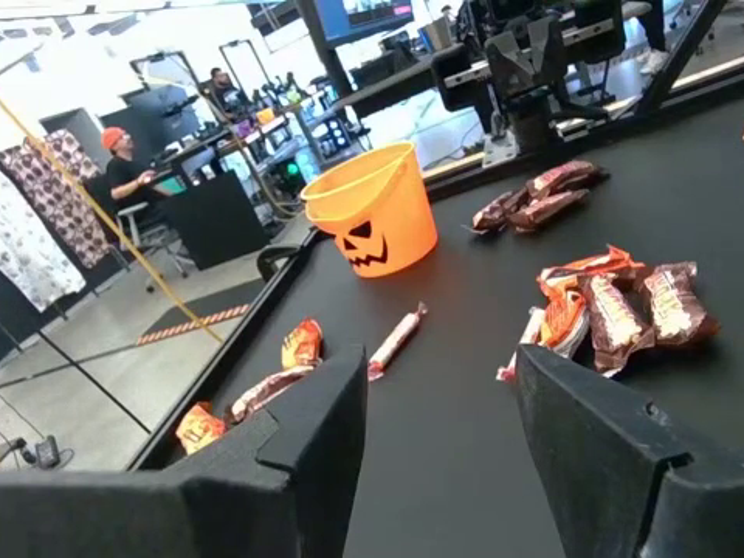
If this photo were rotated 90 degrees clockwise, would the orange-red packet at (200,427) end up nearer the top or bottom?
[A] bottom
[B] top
B
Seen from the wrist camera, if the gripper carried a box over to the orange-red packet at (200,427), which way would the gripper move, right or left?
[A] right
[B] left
B
